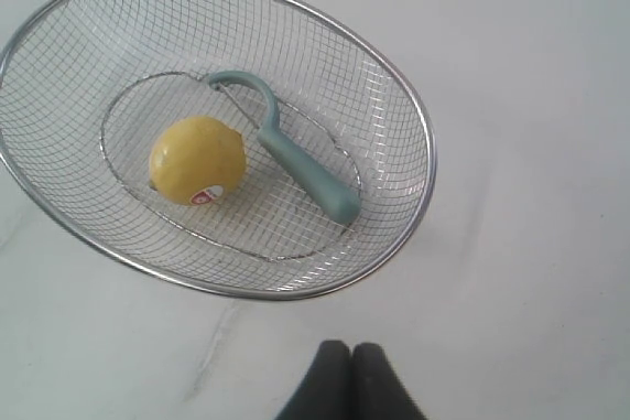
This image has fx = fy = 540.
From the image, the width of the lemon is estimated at 2.5 inches.
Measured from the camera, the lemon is 14.1 inches away.
